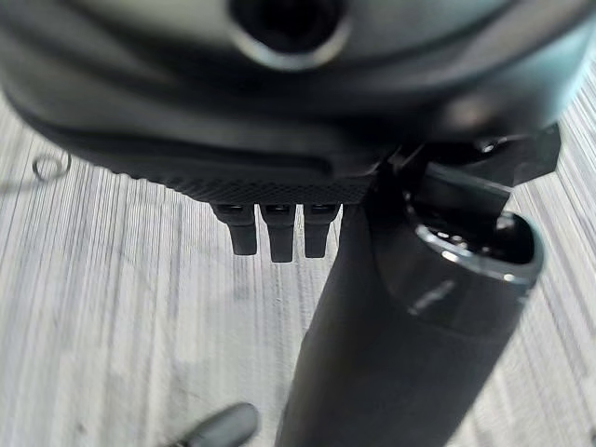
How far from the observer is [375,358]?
3.08 inches

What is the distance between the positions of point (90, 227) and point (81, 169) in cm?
16.4

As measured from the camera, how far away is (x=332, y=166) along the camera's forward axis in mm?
66

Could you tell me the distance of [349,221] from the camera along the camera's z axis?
0.317 ft

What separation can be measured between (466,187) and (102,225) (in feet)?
2.540

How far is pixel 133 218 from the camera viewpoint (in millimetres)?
657

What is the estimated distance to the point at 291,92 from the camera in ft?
0.157

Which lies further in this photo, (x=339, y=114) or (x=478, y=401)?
(x=478, y=401)

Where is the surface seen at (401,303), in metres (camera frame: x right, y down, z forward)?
(0.022, 0.017, 0.069)

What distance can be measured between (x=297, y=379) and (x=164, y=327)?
1.843 feet

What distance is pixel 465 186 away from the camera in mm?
66

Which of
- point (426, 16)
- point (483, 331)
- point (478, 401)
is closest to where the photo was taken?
point (426, 16)

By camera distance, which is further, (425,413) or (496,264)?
(425,413)

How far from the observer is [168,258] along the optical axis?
62.7 centimetres

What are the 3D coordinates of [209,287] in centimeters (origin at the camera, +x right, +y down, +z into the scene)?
(-22.1, 11.4, 60.9)

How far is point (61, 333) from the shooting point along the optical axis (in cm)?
55.7

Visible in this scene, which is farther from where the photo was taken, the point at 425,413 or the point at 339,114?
the point at 425,413

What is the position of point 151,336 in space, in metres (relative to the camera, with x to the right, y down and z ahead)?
(-0.321, 0.204, 0.566)

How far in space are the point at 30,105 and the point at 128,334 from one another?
0.643 m

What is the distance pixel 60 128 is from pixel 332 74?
0.053 metres

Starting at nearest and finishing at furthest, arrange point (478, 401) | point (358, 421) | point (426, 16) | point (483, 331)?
1. point (426, 16)
2. point (483, 331)
3. point (358, 421)
4. point (478, 401)

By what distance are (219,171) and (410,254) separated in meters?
0.049

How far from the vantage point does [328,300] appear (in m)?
0.092
